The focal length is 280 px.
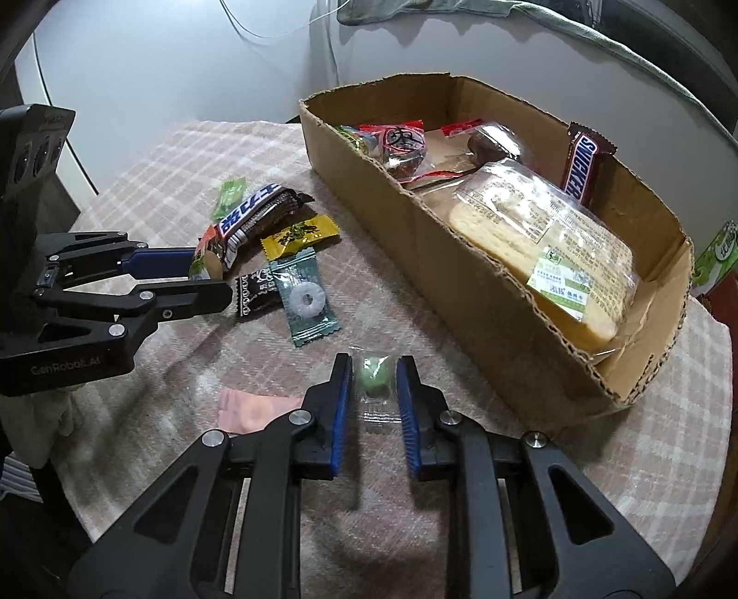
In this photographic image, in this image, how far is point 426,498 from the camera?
96mm

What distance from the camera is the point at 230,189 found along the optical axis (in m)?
0.212

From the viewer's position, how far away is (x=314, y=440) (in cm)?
7.1

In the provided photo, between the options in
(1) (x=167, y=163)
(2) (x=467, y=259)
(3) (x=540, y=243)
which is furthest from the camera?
(1) (x=167, y=163)

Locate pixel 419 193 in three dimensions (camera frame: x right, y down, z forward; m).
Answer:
(0.035, -0.069, 0.190)

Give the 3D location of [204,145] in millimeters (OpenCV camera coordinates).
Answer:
(-212, -188, 284)

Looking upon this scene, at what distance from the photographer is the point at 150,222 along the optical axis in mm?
207

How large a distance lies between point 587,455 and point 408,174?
198 millimetres

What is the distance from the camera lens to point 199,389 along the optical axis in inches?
4.89

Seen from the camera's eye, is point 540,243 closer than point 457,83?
Yes

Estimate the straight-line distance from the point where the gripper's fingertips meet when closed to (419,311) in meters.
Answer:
0.040

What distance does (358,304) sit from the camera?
0.492 ft

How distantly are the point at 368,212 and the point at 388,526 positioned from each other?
0.514ft

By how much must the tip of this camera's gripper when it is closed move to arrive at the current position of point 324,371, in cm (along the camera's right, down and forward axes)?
(-2.3, 0.1, 0.2)

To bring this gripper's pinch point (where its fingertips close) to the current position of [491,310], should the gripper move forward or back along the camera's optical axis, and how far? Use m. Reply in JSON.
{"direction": "back", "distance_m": 0.038}

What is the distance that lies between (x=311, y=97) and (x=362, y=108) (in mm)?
48

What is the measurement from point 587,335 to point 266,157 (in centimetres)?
28.5

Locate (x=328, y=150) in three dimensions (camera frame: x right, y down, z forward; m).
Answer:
(-0.025, -0.085, 0.154)

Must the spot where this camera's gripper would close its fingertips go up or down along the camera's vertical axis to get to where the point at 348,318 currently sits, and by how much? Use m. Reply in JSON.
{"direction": "up", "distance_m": 0.023}

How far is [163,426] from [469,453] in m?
0.149

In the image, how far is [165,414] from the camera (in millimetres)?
114

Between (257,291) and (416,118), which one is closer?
(257,291)

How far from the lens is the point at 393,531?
0.087 meters

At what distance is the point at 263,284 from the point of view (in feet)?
0.488

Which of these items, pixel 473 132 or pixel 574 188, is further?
pixel 473 132

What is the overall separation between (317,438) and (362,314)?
0.082 metres

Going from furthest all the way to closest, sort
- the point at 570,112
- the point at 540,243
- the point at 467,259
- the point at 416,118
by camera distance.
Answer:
1. the point at 570,112
2. the point at 416,118
3. the point at 540,243
4. the point at 467,259
